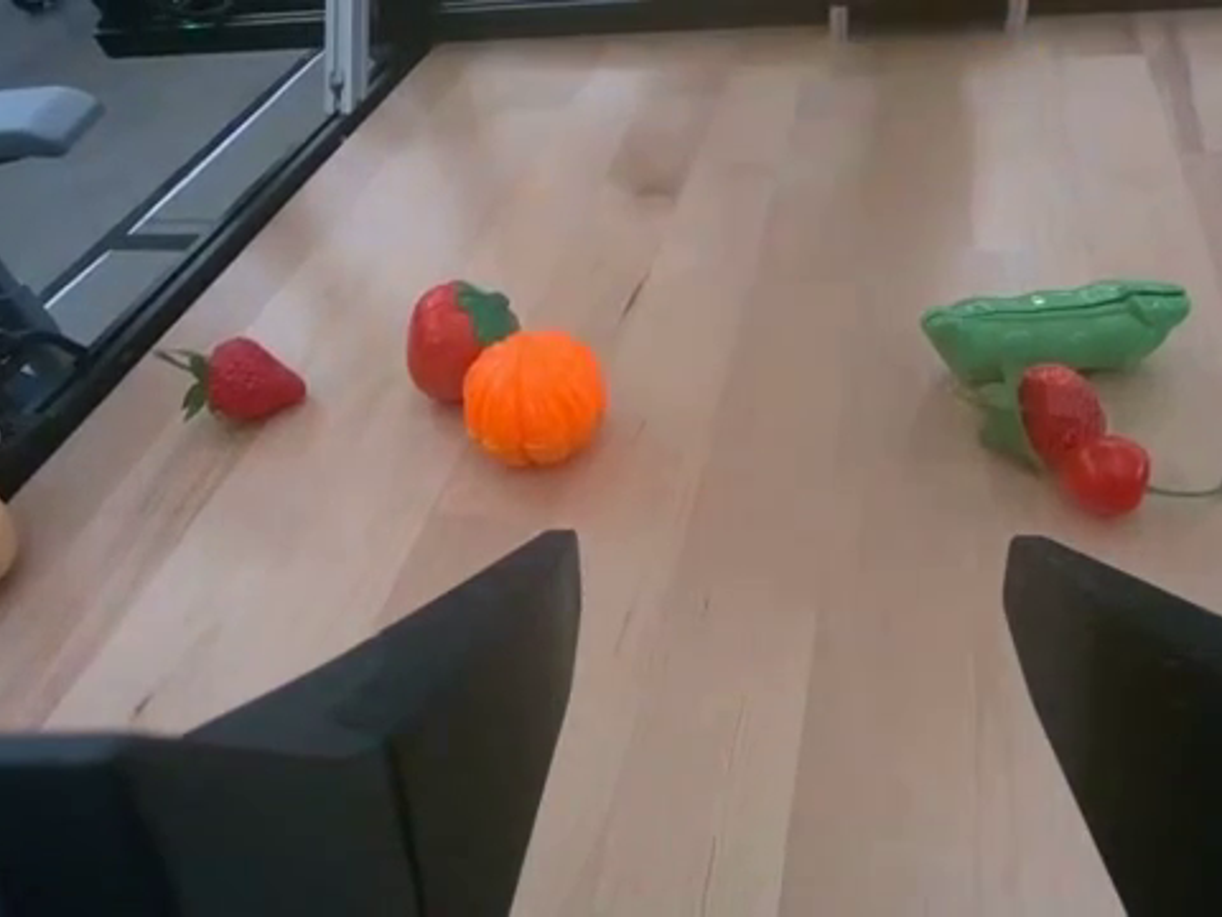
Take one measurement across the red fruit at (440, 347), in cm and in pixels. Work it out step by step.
True size ≈ 4.7 cm
Edges: (413, 381), (487, 290)
Apparent size = √((487 - 413)² + (381 - 290)²) = 117 px
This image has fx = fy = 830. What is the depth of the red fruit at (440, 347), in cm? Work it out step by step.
Distance = focal length · true size / apparent size = 830 · 4.7 / 117 = 33.3 cm
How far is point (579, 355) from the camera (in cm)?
30.4
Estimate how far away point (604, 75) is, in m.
0.549
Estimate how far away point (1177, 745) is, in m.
0.074
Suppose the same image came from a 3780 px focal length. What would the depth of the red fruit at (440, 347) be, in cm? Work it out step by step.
Distance = focal length · true size / apparent size = 3780 · 4.7 / 117 = 151.8 cm
